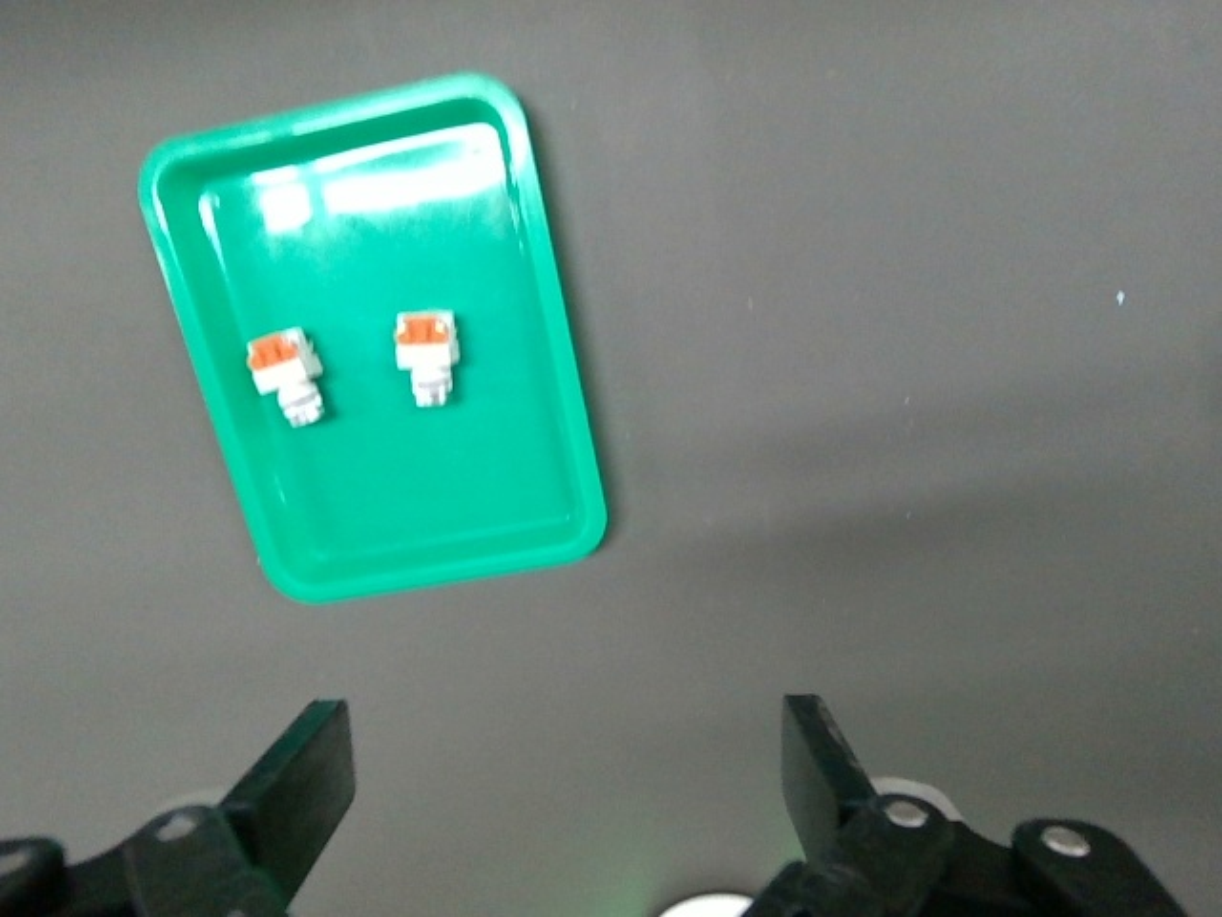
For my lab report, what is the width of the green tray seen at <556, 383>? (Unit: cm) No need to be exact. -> ~26 centimetres.
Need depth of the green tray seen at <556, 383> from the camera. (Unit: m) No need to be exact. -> ~0.51 metres.
